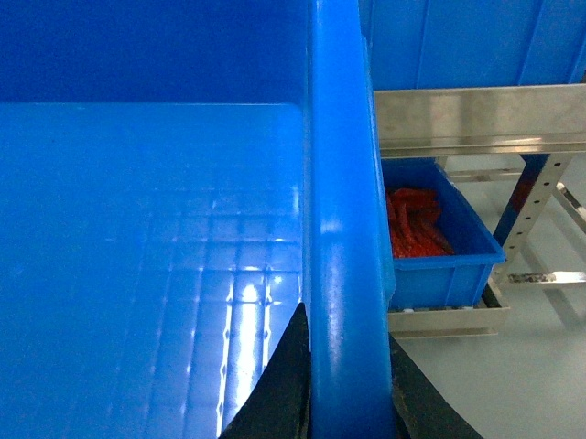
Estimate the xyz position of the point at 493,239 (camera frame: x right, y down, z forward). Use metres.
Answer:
(0.446, 0.028, 0.846)

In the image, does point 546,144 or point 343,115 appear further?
point 546,144

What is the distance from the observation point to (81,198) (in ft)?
0.896

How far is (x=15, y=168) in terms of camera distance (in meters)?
0.282

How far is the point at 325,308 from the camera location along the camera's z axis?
7.8 centimetres

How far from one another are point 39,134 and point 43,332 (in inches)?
6.43

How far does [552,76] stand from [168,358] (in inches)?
22.71

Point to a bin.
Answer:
[439, 256]

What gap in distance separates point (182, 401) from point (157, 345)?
0.124 ft

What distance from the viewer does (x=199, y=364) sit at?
0.725 ft

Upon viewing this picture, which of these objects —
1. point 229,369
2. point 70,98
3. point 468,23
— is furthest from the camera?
point 468,23

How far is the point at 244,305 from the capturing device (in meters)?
0.237

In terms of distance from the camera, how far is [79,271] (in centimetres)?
24.9

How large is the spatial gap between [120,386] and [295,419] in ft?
0.646

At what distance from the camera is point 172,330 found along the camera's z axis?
0.231m

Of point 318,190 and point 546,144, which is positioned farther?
point 546,144

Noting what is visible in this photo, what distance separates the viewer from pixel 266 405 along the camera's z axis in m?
0.063

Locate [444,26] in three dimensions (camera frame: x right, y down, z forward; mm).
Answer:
(176, -245, 445)
